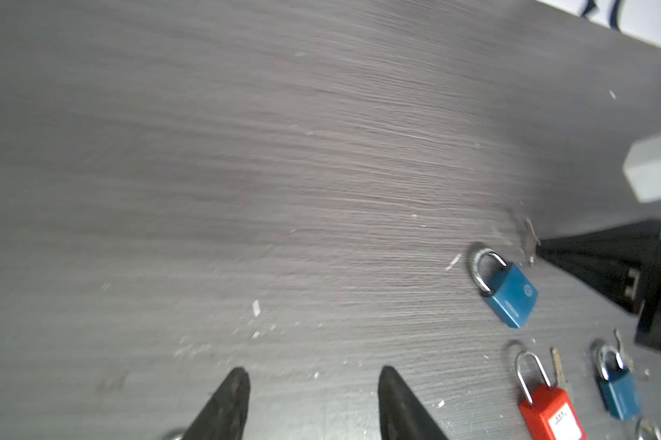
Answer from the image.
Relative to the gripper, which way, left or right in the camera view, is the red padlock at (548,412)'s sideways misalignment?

Right.

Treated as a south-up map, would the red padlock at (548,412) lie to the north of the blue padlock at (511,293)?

Yes.

